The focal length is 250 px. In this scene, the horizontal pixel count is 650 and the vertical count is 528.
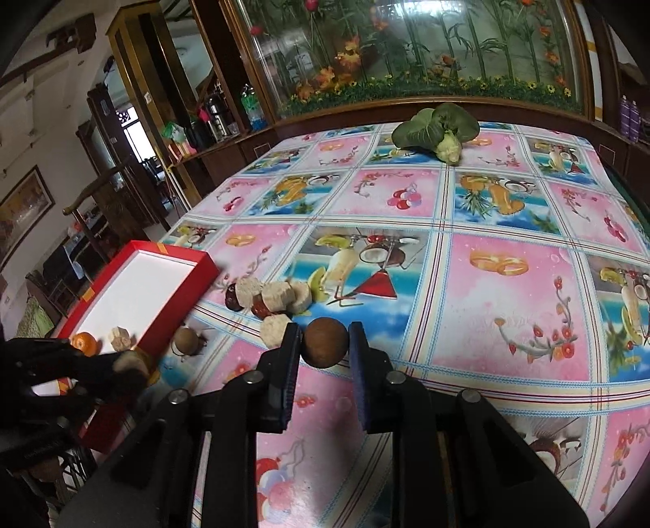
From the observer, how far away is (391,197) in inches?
11.08

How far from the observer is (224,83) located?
3.891 feet

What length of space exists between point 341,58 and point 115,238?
3.970 meters

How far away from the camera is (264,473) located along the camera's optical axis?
0.354 feet

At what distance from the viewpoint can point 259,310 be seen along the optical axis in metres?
0.189

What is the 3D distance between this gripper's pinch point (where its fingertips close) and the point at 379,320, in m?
0.056

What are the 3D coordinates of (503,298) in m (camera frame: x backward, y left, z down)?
(-0.146, -0.131, 0.022)

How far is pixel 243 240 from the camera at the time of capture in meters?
0.307

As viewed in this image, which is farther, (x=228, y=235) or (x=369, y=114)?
(x=369, y=114)

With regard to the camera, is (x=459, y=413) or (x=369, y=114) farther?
(x=369, y=114)

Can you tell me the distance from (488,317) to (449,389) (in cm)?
5.8

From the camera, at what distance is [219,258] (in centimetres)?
29.5

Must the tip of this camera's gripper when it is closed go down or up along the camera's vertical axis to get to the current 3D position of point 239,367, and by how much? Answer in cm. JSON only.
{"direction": "down", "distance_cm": 3.9}

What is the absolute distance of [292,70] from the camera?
3.602ft

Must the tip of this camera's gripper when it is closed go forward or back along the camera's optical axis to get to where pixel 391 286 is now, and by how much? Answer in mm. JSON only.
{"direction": "forward", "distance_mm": 58}

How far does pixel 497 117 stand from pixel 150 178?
4208mm

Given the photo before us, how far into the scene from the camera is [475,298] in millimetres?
155

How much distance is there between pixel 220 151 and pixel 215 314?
155.5cm

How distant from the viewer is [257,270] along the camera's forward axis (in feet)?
0.832

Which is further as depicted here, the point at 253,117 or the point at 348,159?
the point at 253,117

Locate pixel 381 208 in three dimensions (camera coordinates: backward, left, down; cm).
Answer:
(-27.0, -6.6, -6.6)

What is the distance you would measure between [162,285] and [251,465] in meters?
0.301

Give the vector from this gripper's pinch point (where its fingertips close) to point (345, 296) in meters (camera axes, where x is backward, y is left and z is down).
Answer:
(-0.065, -0.017, -0.014)

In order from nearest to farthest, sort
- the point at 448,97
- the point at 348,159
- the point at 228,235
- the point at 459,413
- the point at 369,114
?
the point at 459,413
the point at 228,235
the point at 348,159
the point at 448,97
the point at 369,114

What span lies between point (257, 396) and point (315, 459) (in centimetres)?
7.8

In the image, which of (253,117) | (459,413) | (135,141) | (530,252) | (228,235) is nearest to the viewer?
(459,413)

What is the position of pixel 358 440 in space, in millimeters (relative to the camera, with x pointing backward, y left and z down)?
(-113, -20, 96)
